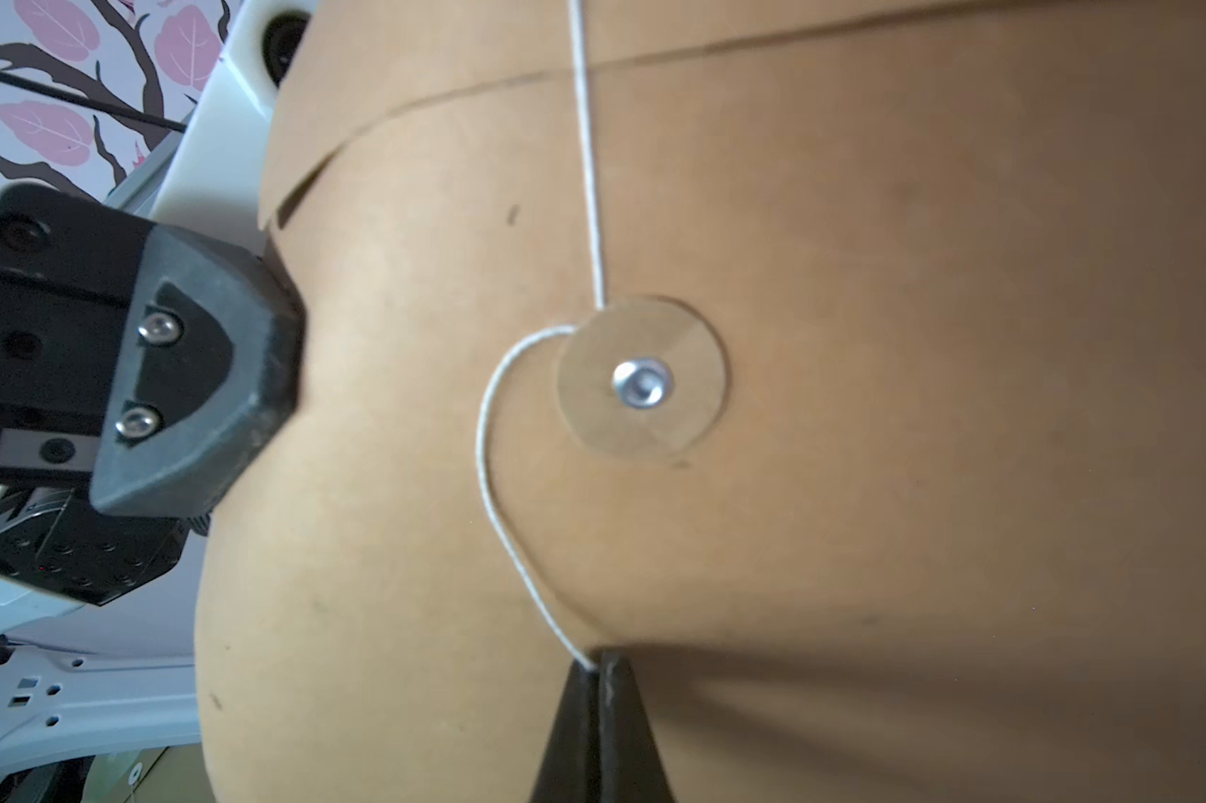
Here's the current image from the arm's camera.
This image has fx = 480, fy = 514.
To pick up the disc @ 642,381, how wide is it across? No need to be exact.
About 26mm.
